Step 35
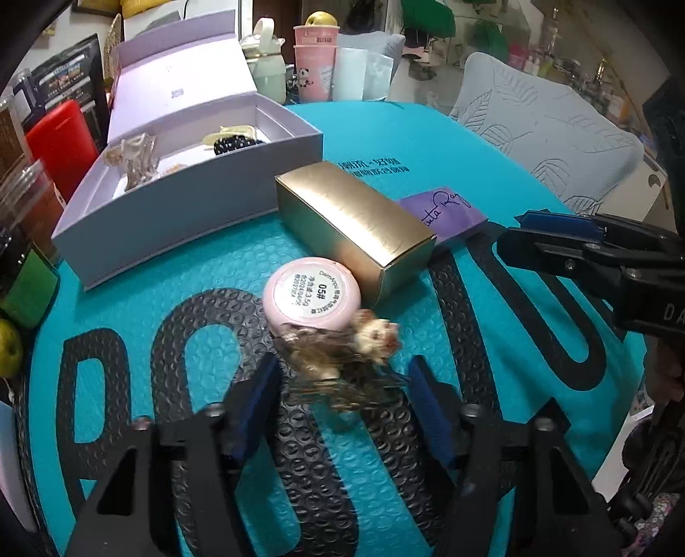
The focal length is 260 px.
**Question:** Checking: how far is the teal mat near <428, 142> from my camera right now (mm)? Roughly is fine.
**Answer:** The camera is 313 mm from the teal mat near <428, 142>.

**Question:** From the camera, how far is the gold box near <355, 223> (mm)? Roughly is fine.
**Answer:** About 133 mm from the camera.

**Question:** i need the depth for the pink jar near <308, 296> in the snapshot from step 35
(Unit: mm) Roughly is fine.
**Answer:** 124 mm, roughly.

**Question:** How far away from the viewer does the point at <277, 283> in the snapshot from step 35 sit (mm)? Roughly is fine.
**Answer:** That's 128 mm.

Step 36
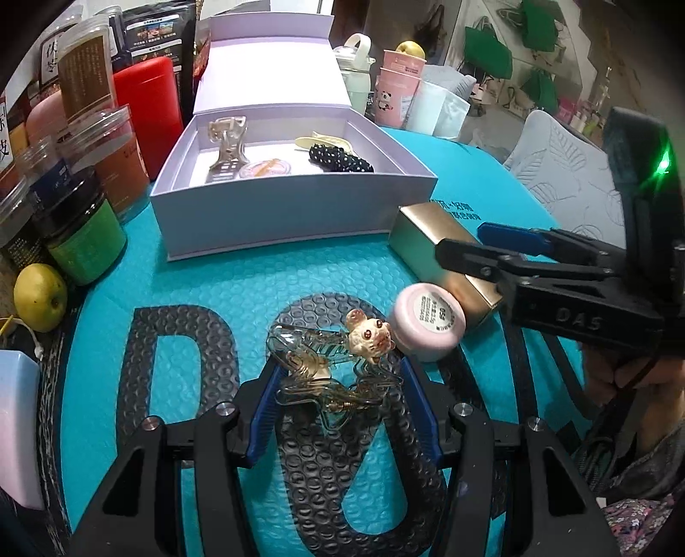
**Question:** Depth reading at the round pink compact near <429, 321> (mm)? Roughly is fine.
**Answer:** I'd say 148 mm.

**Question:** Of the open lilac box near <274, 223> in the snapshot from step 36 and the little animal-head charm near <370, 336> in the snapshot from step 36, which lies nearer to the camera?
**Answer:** The little animal-head charm is closer.

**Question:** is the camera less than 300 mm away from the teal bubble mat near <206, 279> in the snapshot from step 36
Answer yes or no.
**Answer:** yes

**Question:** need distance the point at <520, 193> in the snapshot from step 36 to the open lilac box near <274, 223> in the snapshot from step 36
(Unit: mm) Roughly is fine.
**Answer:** That's roughly 439 mm.

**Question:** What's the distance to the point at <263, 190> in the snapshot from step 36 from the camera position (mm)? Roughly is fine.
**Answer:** Looks like 159 mm.

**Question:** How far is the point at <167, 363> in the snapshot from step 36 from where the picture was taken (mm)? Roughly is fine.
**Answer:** Maybe 125 mm.

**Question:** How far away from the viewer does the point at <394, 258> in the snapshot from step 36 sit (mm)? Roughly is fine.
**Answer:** Somewhere near 208 mm.

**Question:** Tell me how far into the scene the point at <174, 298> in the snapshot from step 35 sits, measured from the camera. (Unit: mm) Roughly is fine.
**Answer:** About 143 mm.

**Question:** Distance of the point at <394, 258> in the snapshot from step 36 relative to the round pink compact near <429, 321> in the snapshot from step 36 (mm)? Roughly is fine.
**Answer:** I get 75 mm.

